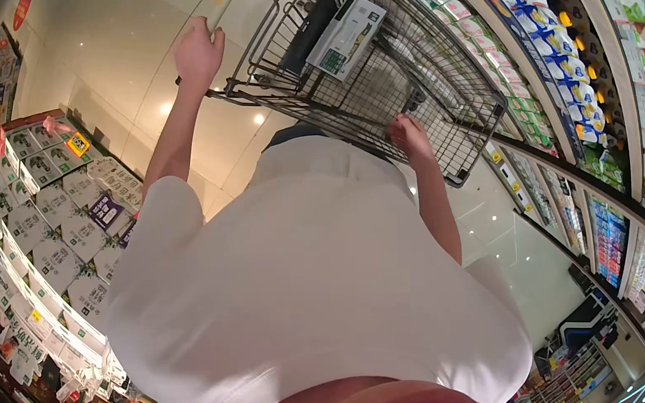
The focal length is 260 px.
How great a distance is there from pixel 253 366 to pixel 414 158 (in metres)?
0.52

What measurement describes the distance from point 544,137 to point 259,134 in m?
1.40

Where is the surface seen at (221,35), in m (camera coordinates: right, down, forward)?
(-0.205, -0.326, 0.405)

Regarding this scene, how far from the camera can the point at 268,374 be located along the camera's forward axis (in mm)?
140

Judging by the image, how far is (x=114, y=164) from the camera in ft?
4.10

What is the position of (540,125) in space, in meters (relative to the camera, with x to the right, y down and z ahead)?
(0.752, -0.249, 0.620)

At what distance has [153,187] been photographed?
28.9 centimetres

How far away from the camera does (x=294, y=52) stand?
2.042ft

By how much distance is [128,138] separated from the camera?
1256 mm

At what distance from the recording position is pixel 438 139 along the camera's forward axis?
36.68 inches

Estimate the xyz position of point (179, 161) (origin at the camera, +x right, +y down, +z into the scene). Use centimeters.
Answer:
(-24.2, -6.3, 38.5)

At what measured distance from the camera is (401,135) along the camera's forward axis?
0.64 metres

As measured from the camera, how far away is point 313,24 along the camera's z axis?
1.957 ft

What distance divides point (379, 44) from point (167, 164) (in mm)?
888

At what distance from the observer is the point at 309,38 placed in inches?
24.73
